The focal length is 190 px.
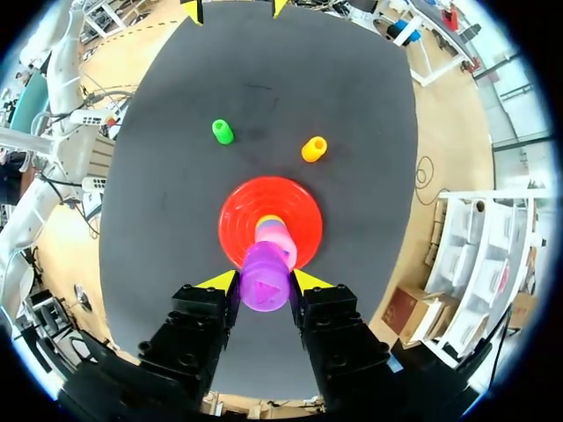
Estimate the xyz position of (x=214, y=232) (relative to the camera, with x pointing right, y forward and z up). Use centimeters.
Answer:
(-10.1, 31.4, -4.7)

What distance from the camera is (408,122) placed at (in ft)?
1.014

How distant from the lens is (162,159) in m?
0.309

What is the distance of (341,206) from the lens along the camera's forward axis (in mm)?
315

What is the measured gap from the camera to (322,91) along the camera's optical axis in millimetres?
308

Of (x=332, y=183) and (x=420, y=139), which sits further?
(x=420, y=139)

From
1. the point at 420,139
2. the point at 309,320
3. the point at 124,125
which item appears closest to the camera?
the point at 309,320

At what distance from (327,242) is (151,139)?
40.0 centimetres

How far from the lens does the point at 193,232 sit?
0.314 metres

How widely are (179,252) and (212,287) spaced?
0.264 metres

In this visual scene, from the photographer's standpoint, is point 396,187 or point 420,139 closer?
point 396,187

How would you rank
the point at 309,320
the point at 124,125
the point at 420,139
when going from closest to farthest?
the point at 309,320, the point at 124,125, the point at 420,139

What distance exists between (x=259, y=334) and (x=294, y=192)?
299 millimetres

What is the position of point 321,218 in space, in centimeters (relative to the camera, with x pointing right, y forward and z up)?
(8.6, 31.5, -2.2)

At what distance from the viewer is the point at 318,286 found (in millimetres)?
102

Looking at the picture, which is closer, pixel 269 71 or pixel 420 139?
pixel 269 71

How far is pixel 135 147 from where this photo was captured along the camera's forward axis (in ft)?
1.006

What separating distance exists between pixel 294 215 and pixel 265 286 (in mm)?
189

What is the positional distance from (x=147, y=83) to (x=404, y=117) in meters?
0.608

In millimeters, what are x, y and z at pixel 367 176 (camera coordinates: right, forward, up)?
(178, 313, 55)

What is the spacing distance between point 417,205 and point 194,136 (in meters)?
1.431

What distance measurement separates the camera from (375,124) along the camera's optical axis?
1.018 feet

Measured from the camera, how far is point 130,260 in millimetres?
319
